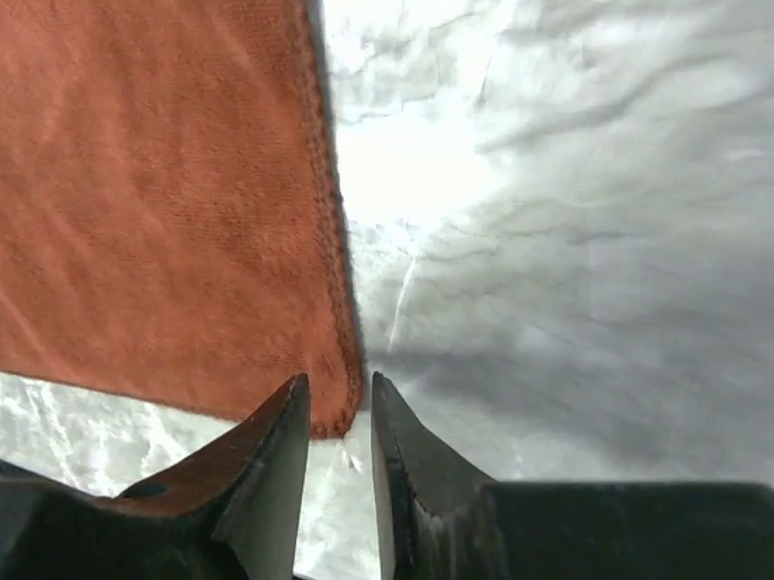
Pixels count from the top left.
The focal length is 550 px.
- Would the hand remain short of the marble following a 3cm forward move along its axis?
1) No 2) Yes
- 1
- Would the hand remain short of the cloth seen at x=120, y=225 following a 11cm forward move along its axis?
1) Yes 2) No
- 2
